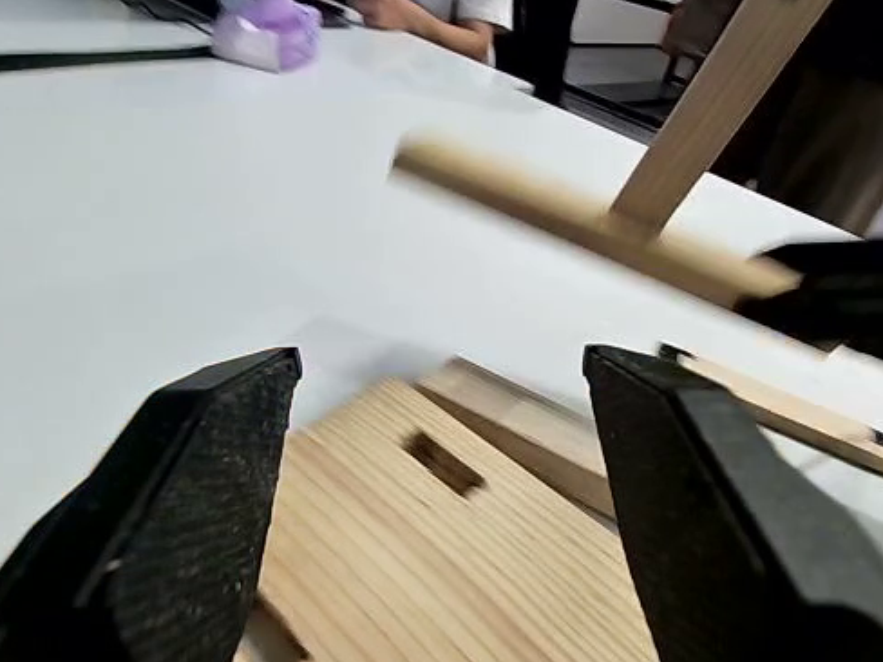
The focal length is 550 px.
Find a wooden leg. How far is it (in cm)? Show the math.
Location: (777, 17)
Edges: (713, 51), (766, 89)
Size in the image = sqrt((766 - 713)^2 + (89 - 51)^2) = 65 px
Actual size ≈ 2.2 cm
Depth = focal length * actual size / size in the image = 550 * 2.2 / 65 = 18.6 cm
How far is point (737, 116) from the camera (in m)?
0.19
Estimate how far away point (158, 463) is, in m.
0.06
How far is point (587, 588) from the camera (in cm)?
18.5
